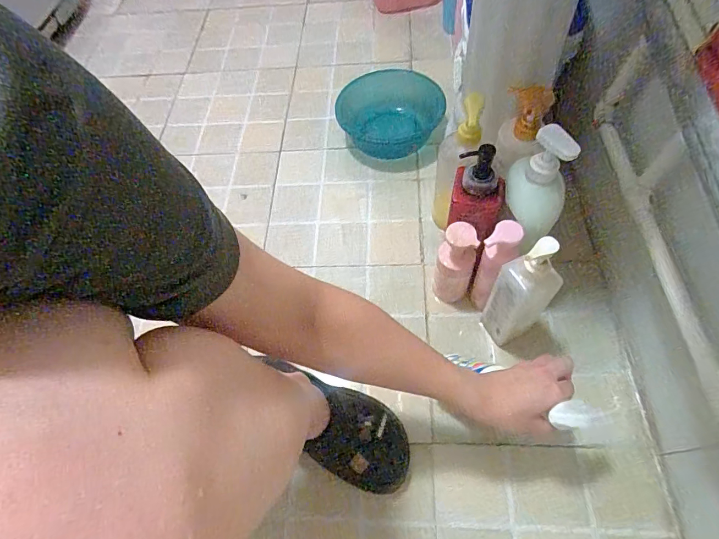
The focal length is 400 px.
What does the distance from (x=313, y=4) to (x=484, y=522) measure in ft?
4.345

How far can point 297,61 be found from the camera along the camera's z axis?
1106 millimetres

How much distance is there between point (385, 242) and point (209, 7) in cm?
92.4

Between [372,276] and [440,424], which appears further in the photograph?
[372,276]

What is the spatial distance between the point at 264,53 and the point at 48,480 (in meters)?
1.169

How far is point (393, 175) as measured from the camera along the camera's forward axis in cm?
85.1

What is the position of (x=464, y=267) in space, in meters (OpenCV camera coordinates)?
(0.155, -0.004, 0.598)

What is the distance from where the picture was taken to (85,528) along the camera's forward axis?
0.360ft

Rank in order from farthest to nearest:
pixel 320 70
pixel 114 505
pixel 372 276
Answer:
1. pixel 320 70
2. pixel 372 276
3. pixel 114 505

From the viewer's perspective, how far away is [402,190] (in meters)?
0.826

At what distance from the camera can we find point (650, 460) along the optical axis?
54.2 cm

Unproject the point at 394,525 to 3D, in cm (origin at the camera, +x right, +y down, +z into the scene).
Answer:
(4.7, 34.5, 54.5)

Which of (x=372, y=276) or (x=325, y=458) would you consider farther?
(x=372, y=276)

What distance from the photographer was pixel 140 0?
115.3 cm

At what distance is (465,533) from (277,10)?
4.398 feet

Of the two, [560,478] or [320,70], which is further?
[320,70]

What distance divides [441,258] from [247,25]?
89.7 centimetres

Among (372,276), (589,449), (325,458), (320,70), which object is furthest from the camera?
(320,70)

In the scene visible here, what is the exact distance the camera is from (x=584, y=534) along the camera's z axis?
1.704 ft

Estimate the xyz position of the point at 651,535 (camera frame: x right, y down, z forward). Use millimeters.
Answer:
(367, 334, 509)

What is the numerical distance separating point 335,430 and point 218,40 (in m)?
1.064

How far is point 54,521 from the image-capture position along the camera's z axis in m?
0.106

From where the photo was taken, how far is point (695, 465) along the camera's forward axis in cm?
51.5
